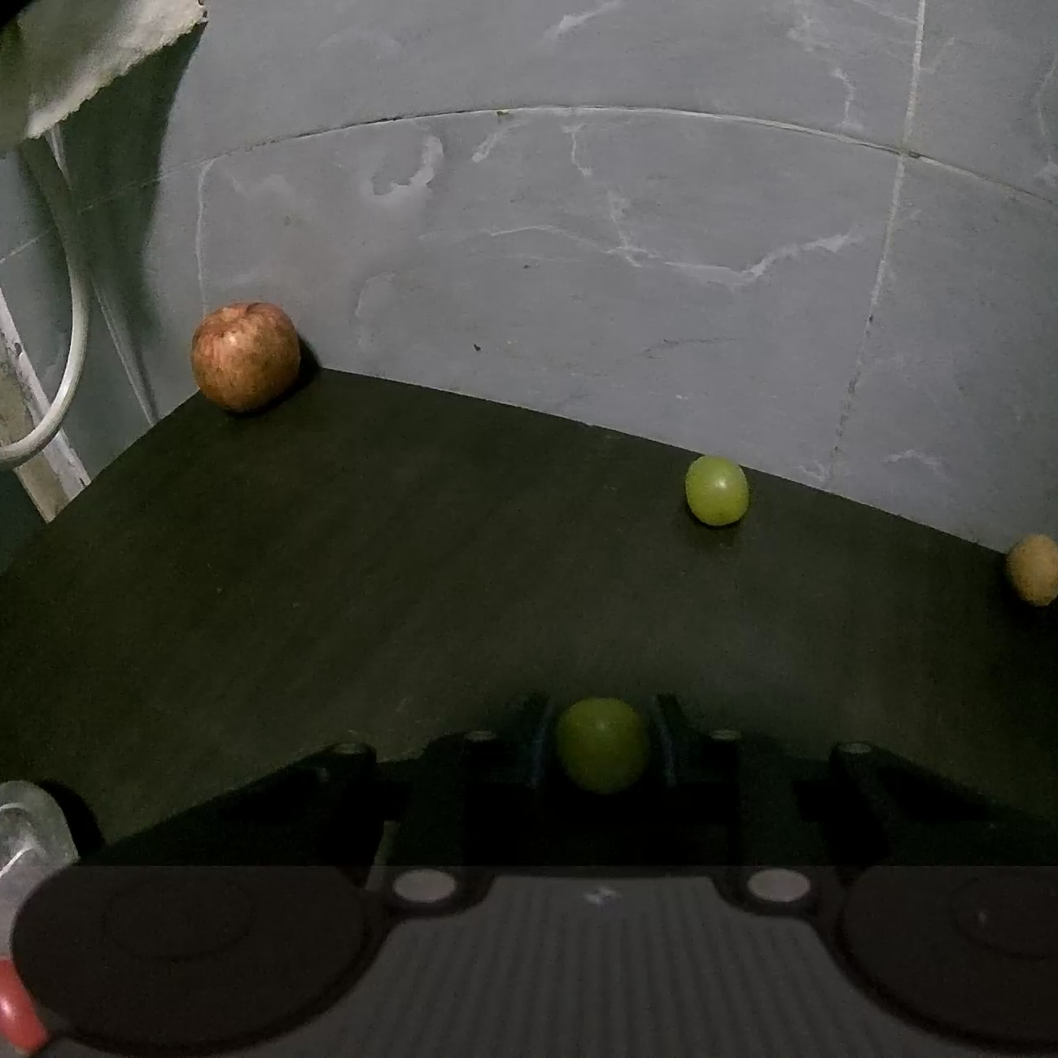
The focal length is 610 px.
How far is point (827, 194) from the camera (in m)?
0.163
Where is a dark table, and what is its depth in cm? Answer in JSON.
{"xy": [334, 568], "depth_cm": 21.2}
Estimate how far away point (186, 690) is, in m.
0.173
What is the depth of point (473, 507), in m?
0.234
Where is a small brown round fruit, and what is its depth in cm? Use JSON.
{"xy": [1034, 568], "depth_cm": 18.8}
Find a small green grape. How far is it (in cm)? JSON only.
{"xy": [603, 746], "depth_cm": 14.4}
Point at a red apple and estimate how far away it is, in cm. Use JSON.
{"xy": [247, 354], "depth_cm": 25.5}
